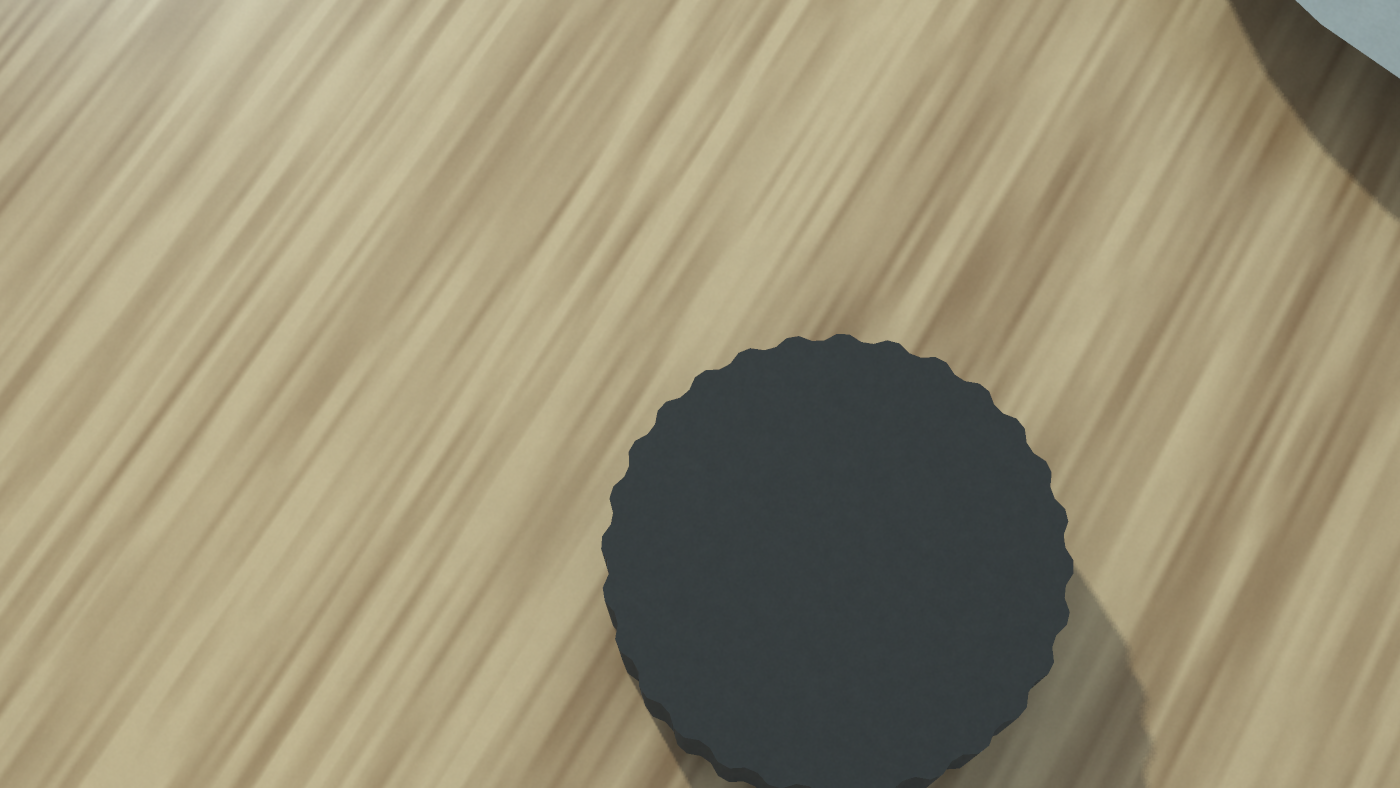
* **depth to the cap @ x=835, y=567:** 201 mm
* **range to the surface at x=580, y=531:** 220 mm
* **distance camera to the surface at x=582, y=435:** 224 mm
